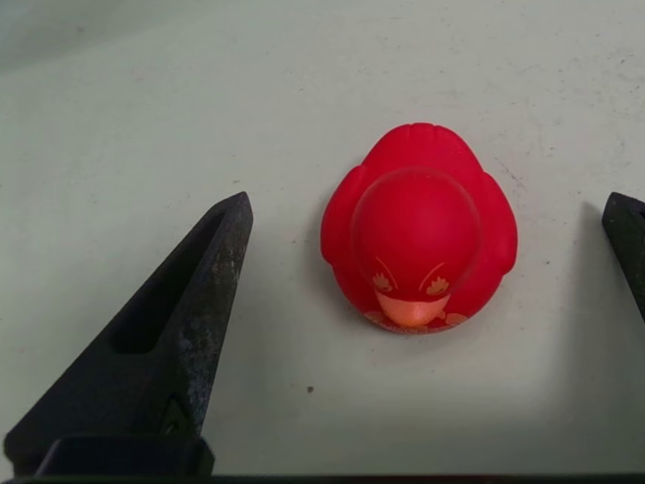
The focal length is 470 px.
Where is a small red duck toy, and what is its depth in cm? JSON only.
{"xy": [420, 240], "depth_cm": 8.5}
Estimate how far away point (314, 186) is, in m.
0.14
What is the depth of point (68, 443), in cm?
5.8
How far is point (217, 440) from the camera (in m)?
0.11
